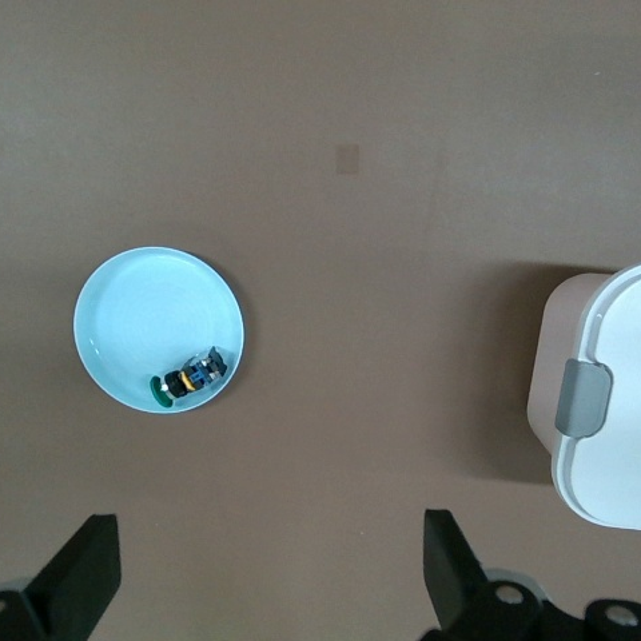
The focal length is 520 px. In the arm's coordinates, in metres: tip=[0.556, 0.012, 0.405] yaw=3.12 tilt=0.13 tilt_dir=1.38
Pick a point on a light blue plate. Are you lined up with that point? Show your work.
Light blue plate: at (152, 307)
Going straight down, the gripper lands at: (305, 302)
Gap right in the image: about -0.168 m
Gap up in the image: about -0.003 m
Image right, in the arm's axes = (cos(yaw), sin(yaw)) = (cos(3.12), sin(3.12)) = (-1.000, 0.022)
Image up, in the arm's axes = (-sin(yaw), cos(yaw)) = (-0.022, -1.000)
Move = gap right * image right + gap up * image up = -0.168 * (-1.000, 0.022) + (-0.003) * (-0.022, -1.000) = (0.168, -0.001) m
Target = tip + move = (0.556, 0.012) + (0.168, -0.001) = (0.724, 0.011) m
Length of the move = sqrt(0.168^2 + (-0.001)^2) = 0.168 m
Lined up (within 0.02 m)? 0.168 >= 0.02, so no
